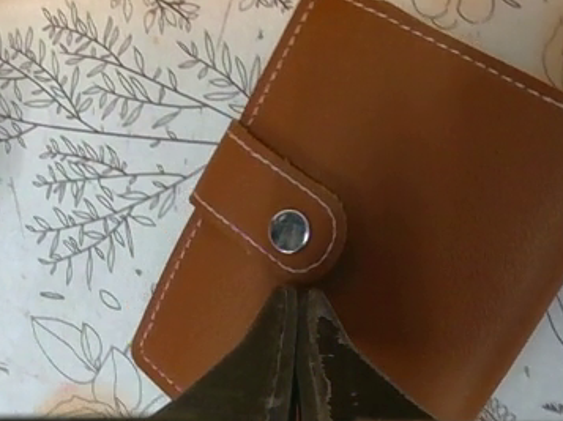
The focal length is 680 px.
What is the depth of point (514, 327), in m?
0.137
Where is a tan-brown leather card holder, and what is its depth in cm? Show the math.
Location: (415, 167)
Endpoints: (212, 161), (532, 331)
Apparent size = √((532 − 212)² + (331 − 161)²) = 362 px
Real size ≈ 7.8 cm
Depth = focal length × real size / apparent size = 680 × 7.8 / 362 = 14.7 cm
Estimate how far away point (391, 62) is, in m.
0.144
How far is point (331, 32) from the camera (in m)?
0.149
